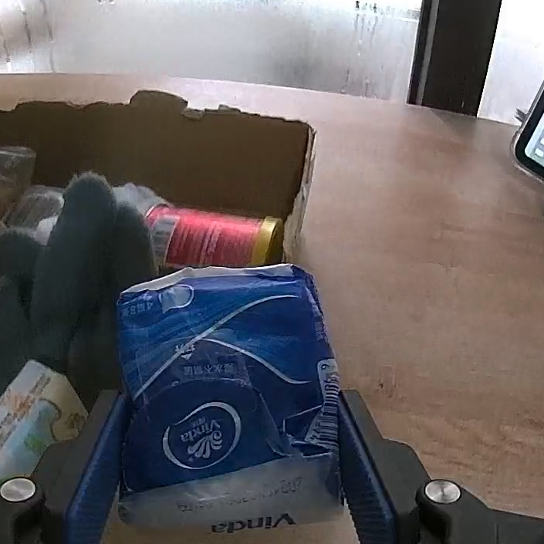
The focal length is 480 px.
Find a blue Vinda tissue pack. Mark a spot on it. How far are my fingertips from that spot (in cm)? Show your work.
Where the fingertips would meet: pixel (234, 406), depth: about 12.9 cm
Blue Vinda tissue pack: pixel (228, 366), depth: about 11.5 cm
Forward = object depth - fingertip depth = 11.5 - 12.9 = -1.4 cm
Right of the fingertips: about -0.2 cm
Down from the fingertips: about -1.4 cm
Distance = sqrt(forward^2 + right^2 + down^2) = sqrt((-1.4)^2 + (-0.2)^2 + (-1.4)^2) = 2.0 cm
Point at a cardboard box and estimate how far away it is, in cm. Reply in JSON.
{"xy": [216, 160], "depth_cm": 27.6}
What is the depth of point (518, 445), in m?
0.185
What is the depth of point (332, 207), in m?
0.310
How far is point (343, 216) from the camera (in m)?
0.302
